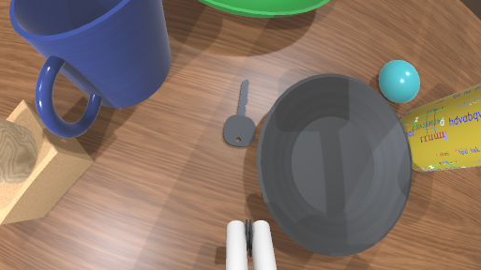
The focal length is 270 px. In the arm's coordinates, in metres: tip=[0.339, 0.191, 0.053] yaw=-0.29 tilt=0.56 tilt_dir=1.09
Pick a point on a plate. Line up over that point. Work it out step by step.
Plate: at (334, 165)
Going straight down, the gripper lands at: (236, 220)
Gap right in the image ≈ 0.083 m
Gap up in the image ≈ 0.045 m
Image right, in the arm's axes = (cos(yaw), sin(yaw)) = (cos(-0.29), sin(-0.29)) = (0.958, -0.286)
Image up, in the arm's axes = (-sin(yaw), cos(yaw)) = (0.286, 0.958)
Move = gap right × image right + gap up × image up = 0.083 × (0.958, -0.286) + 0.045 × (0.286, 0.958) = (0.092, 0.019) m
Target = tip + move = (0.339, 0.191) + (0.092, 0.019) = (0.431, 0.210) m
Distance to move = √(0.092² + 0.019²) = 0.094 m
Already lined up (within 0.02 m)? 0.094 ≥ 0.02, so no
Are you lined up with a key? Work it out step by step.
Key: at (240, 123)
Going straight down, the gripper lands at: (236, 220)
Gap right in the image ≈ 0.002 m
Gap up in the image ≈ 0.077 m
Image right, in the arm's axes = (cos(yaw), sin(yaw)) = (cos(-0.29), sin(-0.29)) = (0.958, -0.286)
Image up, in the arm's axes = (-sin(yaw), cos(yaw)) = (0.286, 0.958)
Move = gap right × image right + gap up × image up = 0.002 × (0.958, -0.286) + 0.077 × (0.286, 0.958) = (0.024, 0.073) m
Target = tip + move = (0.339, 0.191) + (0.024, 0.073) = (0.363, 0.264) m
Distance to move = √(0.024² + 0.073²) = 0.077 m
Lined up (within 0.02 m)? 0.077 ≥ 0.02, so no
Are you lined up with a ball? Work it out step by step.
Ball: at (398, 82)
Going straight down, the gripper lands at: (236, 220)
Gap right in the image ≈ 0.141 m
Gap up in the image ≈ 0.117 m
Image right, in the arm's axes = (cos(yaw), sin(yaw)) = (cos(-0.29), sin(-0.29)) = (0.958, -0.286)
Image up, in the arm's axes = (-sin(yaw), cos(yaw)) = (0.286, 0.958)
Move = gap right × image right + gap up × image up = 0.141 × (0.958, -0.286) + 0.117 × (0.286, 0.958) = (0.169, 0.072) m
Target = tip + move = (0.339, 0.191) + (0.169, 0.072) = (0.508, 0.263) m
Distance to move = √(0.169² + 0.072²) = 0.184 m
Lined up (within 0.02 m)? 0.184 ≥ 0.02, so no
